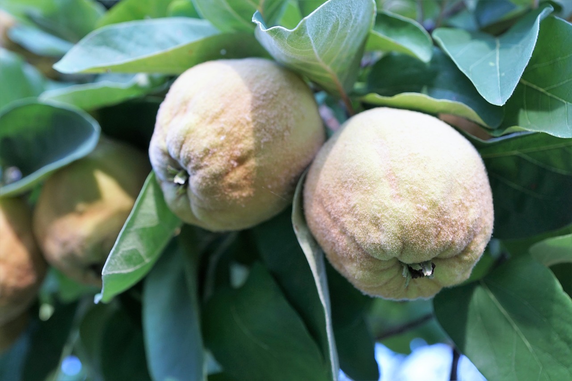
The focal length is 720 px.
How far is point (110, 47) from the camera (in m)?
0.34
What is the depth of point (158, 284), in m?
0.38
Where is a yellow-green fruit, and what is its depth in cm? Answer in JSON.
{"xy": [400, 204], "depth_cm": 26.9}
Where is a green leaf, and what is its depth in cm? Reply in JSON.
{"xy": [155, 46], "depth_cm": 34.4}
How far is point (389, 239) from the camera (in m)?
0.27
